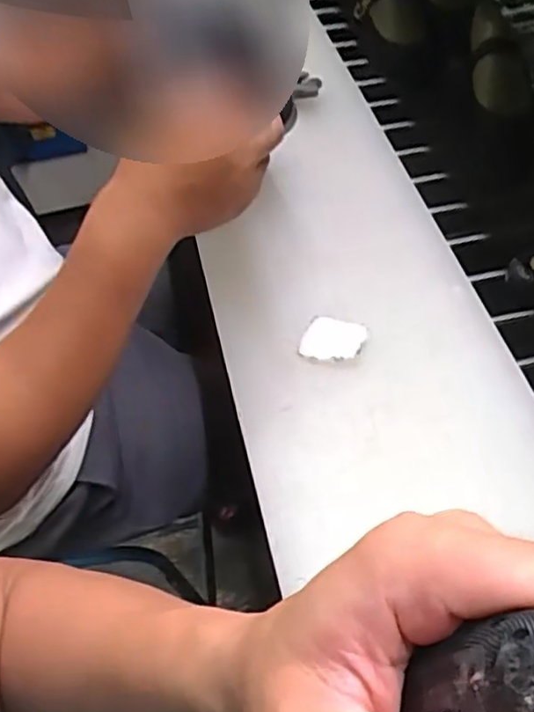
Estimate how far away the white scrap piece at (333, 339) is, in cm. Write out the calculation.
Opposite edges: (300, 338), (368, 338)
Real size ≈ 5.9 cm
Size in pixels = 368 - 300 = 68 px
Focal length ≈ 670 px
Distance = focal length × real size / size in pixels = 670 × 5.9 / 68 = 58.1 cm
